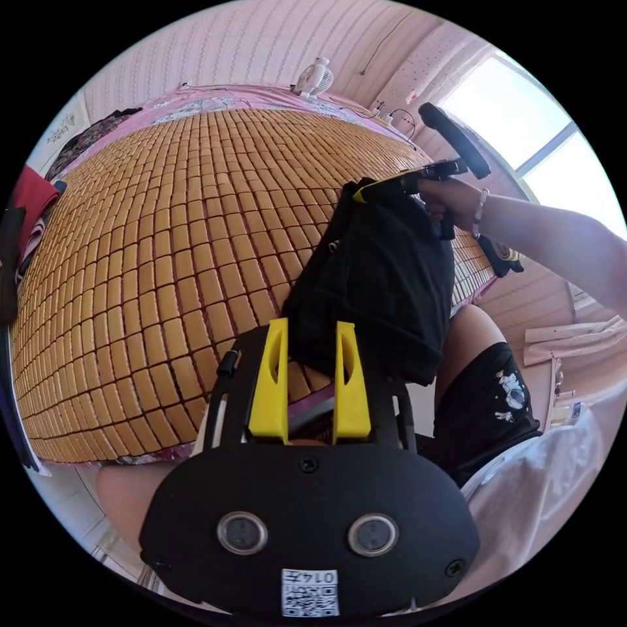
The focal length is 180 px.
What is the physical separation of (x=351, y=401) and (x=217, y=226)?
0.250 m

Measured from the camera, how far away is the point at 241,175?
24.2 cm

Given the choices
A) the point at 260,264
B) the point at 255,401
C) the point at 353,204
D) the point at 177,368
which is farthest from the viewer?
the point at 353,204

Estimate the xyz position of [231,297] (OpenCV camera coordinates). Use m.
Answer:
(-0.092, -0.024, 0.186)

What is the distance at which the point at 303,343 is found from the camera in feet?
0.606

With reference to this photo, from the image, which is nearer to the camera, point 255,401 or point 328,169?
point 255,401

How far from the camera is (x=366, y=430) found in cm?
6.0

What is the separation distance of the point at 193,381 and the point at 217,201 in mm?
242

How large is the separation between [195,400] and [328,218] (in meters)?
0.300

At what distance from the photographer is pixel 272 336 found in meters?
0.102

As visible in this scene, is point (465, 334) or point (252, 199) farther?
point (465, 334)

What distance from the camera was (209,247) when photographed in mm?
193

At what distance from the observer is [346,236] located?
0.781 feet

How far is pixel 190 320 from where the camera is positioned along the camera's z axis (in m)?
0.165

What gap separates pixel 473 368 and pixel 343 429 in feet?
1.177

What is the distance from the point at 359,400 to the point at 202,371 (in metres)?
0.156

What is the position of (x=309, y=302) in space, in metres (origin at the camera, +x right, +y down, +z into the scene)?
(-0.007, -0.018, 0.193)

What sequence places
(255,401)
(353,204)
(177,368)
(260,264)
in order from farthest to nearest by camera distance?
(353,204) > (260,264) > (177,368) > (255,401)

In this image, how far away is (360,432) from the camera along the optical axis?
0.060 m

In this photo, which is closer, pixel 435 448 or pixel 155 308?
pixel 155 308

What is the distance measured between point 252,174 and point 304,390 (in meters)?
0.348

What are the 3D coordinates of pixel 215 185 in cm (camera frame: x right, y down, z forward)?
(-16.1, -21.5, 22.1)

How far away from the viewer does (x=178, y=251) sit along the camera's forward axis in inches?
7.02
